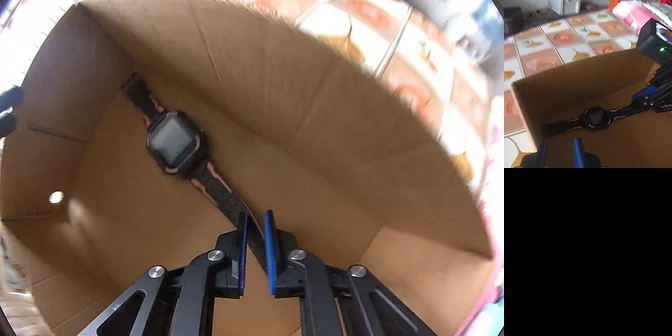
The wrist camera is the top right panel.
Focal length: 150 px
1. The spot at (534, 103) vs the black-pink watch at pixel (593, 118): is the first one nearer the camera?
yes
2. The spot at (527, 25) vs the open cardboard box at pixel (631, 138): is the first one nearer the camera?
no
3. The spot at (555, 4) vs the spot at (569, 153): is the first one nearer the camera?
no
